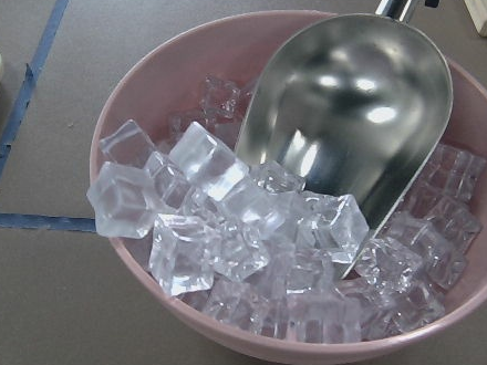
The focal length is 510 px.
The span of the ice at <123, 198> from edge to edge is 0.028 metres.
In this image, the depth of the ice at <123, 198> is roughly 0.221 metres.
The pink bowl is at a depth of 0.297 metres.
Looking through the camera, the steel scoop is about 0.249 metres away.
